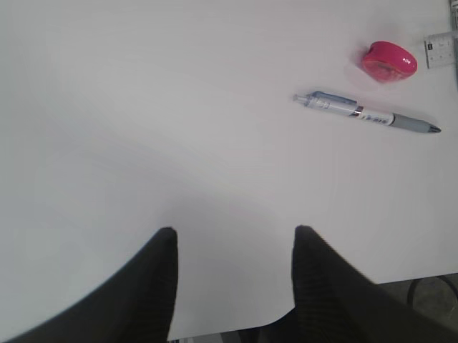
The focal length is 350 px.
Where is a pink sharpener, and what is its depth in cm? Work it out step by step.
Pixel: (387, 62)
Edges: (368, 50), (408, 76)
Apparent size = √((408 − 368)² + (76 − 50)²) = 48 px
Real size ≈ 3.9 cm
Depth = focal length × real size / apparent size = 350 × 3.9 / 48 = 28.4 cm
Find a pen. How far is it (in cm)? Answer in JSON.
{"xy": [318, 100], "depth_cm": 30.4}
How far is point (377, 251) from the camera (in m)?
0.340
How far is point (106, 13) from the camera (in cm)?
27.1
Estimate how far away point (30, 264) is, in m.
0.277
